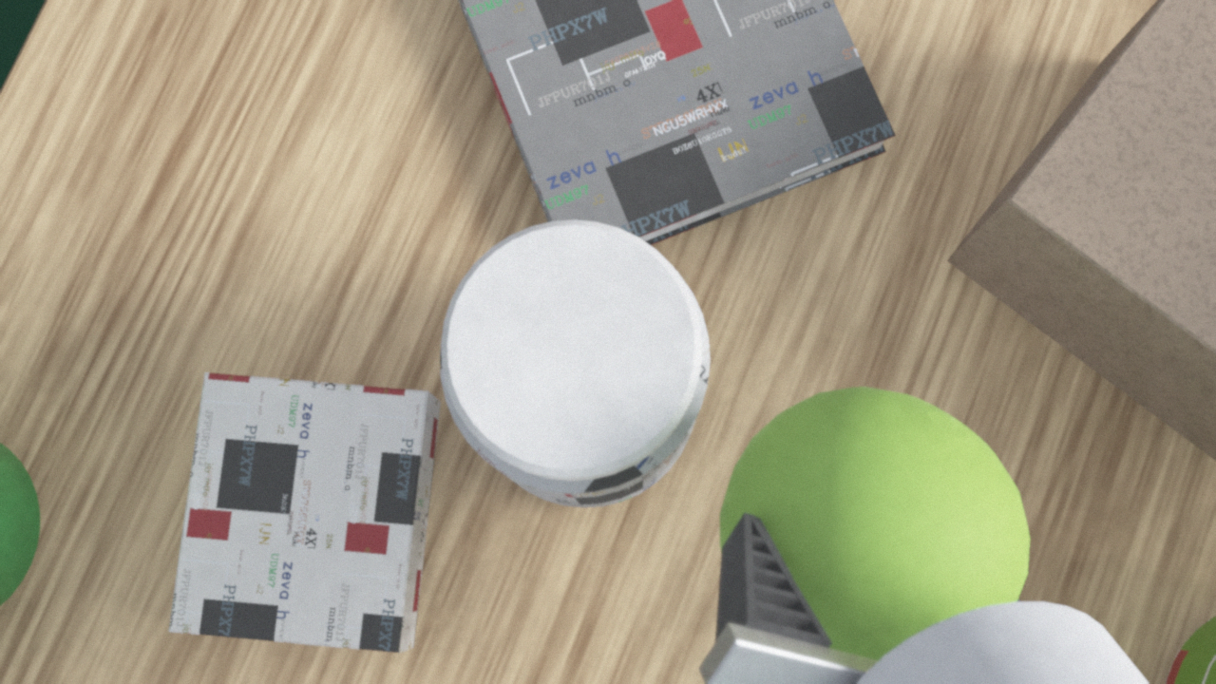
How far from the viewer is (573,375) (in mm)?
349

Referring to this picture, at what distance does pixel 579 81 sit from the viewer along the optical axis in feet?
1.502

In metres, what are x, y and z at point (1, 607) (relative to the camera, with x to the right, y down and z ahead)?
(-0.205, 0.090, 0.450)

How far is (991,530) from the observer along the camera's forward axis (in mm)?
304

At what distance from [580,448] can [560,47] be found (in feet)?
0.568

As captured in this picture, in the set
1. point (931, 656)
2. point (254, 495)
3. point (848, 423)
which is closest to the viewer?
point (931, 656)

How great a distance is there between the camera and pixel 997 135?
18.52 inches

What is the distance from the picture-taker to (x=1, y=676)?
44.6 centimetres

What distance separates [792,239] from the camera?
466mm

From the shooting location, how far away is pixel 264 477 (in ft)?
1.399

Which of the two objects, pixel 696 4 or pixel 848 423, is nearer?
pixel 848 423

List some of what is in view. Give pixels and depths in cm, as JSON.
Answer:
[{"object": "jar", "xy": [575, 362], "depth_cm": 34.9}]

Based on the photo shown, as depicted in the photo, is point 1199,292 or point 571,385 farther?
point 1199,292

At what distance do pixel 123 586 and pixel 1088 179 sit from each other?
0.336m

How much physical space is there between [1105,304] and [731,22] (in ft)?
0.516

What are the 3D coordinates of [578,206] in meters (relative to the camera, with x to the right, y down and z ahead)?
(-0.010, -0.046, 0.450)

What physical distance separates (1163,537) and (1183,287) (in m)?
0.106

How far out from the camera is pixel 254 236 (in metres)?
0.470
